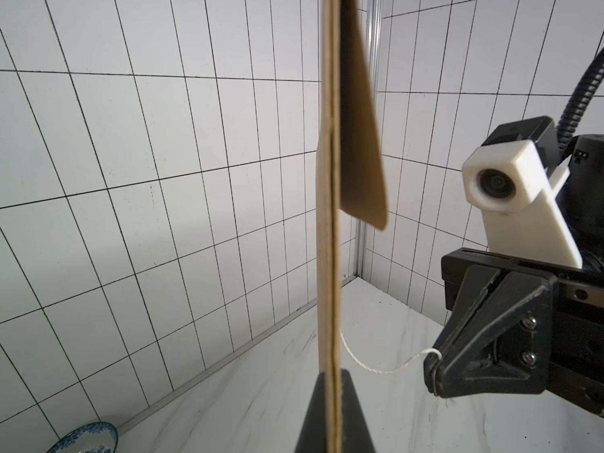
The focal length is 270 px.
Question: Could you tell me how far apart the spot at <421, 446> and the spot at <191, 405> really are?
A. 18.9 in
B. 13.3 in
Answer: A

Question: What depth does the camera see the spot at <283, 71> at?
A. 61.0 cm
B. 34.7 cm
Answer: A

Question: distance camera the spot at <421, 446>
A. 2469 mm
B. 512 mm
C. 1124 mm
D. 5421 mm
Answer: B

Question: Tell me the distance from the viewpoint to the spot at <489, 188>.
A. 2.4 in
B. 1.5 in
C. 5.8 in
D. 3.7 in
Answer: C

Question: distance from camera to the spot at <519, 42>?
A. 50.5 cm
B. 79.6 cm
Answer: A

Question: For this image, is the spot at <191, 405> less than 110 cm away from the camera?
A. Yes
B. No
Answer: A

